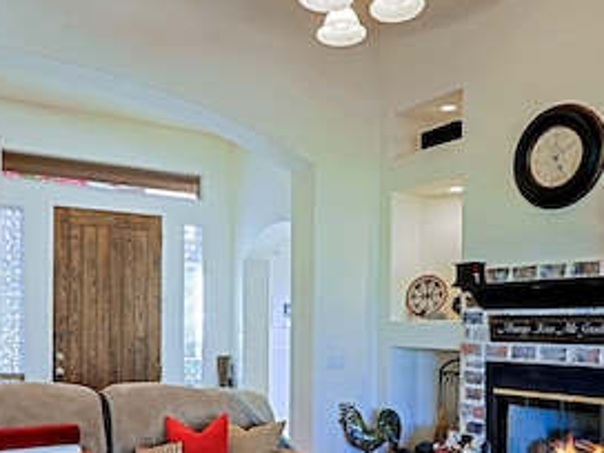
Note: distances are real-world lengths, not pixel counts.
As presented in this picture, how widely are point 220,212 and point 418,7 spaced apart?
5140 mm

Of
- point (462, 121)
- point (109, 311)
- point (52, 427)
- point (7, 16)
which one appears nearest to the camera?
point (52, 427)

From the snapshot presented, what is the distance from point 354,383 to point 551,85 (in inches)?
98.6

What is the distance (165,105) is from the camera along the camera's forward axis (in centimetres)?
466

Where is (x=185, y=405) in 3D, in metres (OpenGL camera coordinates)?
(-0.67, -1.03, -3.71)

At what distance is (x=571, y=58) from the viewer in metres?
4.13

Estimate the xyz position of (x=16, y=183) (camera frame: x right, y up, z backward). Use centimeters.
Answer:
(-283, 41, -662)

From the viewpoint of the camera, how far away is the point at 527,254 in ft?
13.9

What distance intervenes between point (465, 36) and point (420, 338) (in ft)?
6.98

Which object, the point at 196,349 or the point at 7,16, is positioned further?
the point at 196,349

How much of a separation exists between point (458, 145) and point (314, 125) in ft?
3.52

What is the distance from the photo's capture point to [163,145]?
7.48 meters

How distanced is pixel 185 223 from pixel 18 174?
1.83 m

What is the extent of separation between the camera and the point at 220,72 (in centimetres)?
474

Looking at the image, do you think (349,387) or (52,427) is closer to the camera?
(52,427)

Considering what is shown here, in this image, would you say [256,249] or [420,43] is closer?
[420,43]

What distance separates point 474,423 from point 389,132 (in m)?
2.33

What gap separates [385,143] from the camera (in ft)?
17.8

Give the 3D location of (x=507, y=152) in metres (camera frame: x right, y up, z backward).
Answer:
(1.31, 0.45, -4.44)

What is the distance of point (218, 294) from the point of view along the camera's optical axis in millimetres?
7670

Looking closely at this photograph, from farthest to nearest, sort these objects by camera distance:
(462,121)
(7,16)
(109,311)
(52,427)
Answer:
(109,311) > (462,121) > (7,16) > (52,427)

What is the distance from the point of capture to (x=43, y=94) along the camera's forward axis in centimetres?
636

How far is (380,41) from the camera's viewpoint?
552 cm
